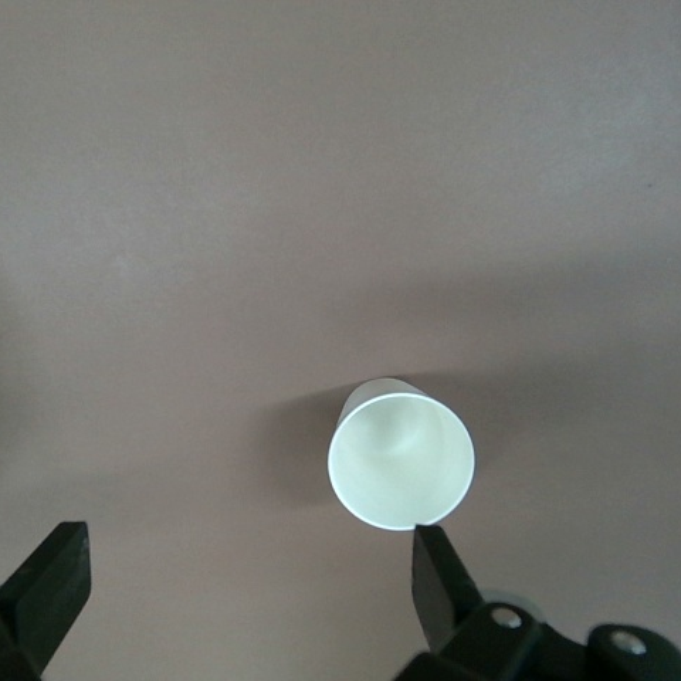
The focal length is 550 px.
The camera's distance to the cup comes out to 374 millimetres.
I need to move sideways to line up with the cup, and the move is 87 millimetres to the right.
